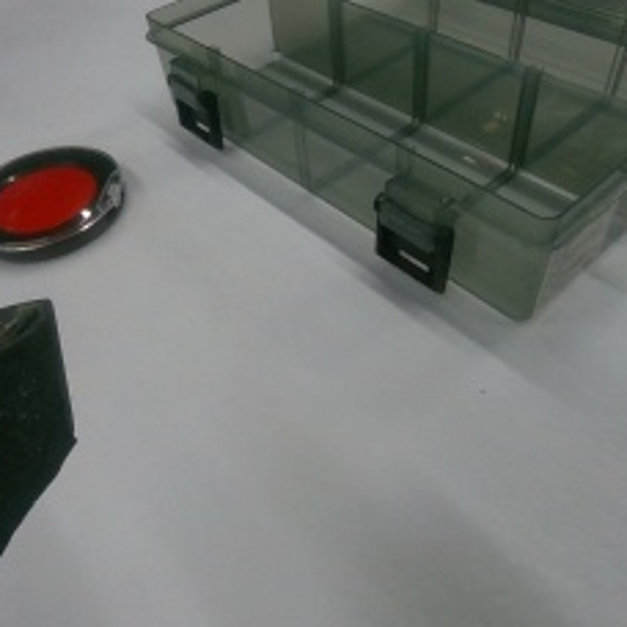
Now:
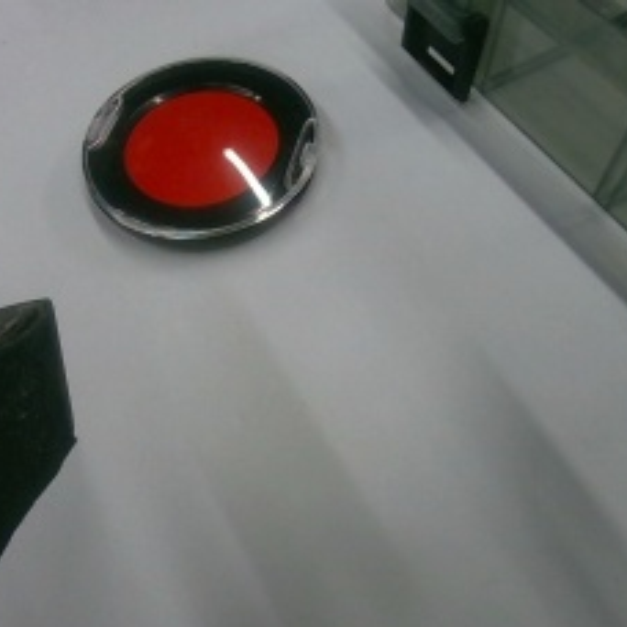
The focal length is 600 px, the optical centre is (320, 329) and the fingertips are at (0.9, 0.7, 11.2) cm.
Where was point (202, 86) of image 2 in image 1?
[42, 166]
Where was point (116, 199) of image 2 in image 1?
out of view
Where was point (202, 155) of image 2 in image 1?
[44, 202]
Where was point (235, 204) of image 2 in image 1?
[66, 223]
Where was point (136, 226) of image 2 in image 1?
[0, 247]
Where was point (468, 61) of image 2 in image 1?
[212, 120]
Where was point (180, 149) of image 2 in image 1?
[29, 202]
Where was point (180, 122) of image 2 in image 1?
[28, 188]
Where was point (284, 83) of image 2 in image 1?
[98, 154]
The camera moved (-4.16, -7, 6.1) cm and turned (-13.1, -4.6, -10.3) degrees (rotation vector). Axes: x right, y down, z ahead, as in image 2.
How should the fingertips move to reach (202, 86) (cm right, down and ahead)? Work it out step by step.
Same point in image 1: (42, 166)
Lens distortion: small
With the camera's turn undone = (42, 166) rotated by (13.1, 4.6, 10.3) degrees = (121, -33)
Parallax in y = -33 - 86 = -119 px
Pixels from centre = -33 - 329 = -362 px
Depth = (focal length * move down - pixels from centre * move ahead) / parallax = (600 * (-7) - (-362) * 6.1) / (-119) = (-4200 - (-2208.2)) / (-119) = -1991.8 / (-119) = 16.7 cm
Right of the camera = (x - centre x) * depth / focal length = (202 - 320) * 16.7 / 600 = -3.3 cm
Down from the camera = (y - centre y) * depth / focal length = (86 - 329) * 16.7 / 600 = -6.8 cm
Offset = (right, down, depth) - fingertips = (-3.3, -6.8, 16.7) - (0.9, 0.7, 11.2) = (-4.2, -7.5, 5.5) cm
Between the fingers? no
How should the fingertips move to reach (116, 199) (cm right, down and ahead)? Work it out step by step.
Same point in image 1: out of view, so can't triangulate
Depth ~ 14.6 cm
Right of the camera = (x - centre x) * depth / focal length = (116 - 320) * 14.6 / 600 = -5.0 cm
Down from the camera = (y - centre y) * depth / focal length = (199 - 329) * 14.6 / 600 = -3.2 cm
Offset = (right, down, depth) - fingertips = (-5.0, -3.2, 14.6) - (0.9, 0.7, 11.2) = (-5.9, -3.9, 3.4) cm
Between the fingers? no
